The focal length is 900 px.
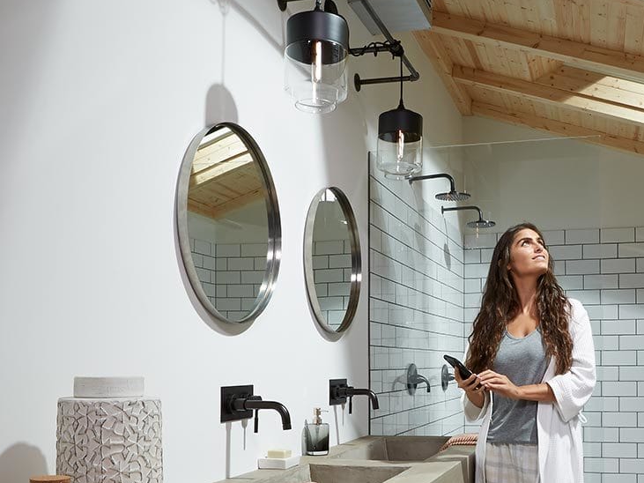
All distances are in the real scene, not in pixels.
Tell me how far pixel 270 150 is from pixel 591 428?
186 cm

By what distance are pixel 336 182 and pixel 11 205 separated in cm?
210

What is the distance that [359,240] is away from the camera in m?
4.02

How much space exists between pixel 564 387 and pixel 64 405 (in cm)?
231

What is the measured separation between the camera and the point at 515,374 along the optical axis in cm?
359

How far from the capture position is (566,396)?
3.50 m

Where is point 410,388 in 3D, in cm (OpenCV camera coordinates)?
(39, 63, 394)

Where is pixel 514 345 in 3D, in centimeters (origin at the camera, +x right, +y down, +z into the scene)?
(79, 42, 362)

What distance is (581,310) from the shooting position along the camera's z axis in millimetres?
3728

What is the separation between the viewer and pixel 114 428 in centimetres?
168

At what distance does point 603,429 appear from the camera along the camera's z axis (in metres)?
3.81

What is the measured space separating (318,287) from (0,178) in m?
1.85

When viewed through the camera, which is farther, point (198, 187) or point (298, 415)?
point (298, 415)

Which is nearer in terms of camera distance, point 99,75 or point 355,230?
point 99,75

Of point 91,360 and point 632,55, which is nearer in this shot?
point 91,360

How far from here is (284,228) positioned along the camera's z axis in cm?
322

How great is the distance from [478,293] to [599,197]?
2.29 ft

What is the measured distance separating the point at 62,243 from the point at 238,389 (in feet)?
3.10

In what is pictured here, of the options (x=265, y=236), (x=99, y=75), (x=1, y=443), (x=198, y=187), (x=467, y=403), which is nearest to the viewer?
(x=1, y=443)

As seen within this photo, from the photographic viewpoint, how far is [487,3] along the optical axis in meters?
4.37

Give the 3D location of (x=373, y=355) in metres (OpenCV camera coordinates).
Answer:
(0.24, 0.50, 4.05)

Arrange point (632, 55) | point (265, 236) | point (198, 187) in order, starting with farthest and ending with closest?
point (632, 55) > point (265, 236) > point (198, 187)

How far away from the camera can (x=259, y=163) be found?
9.79 feet
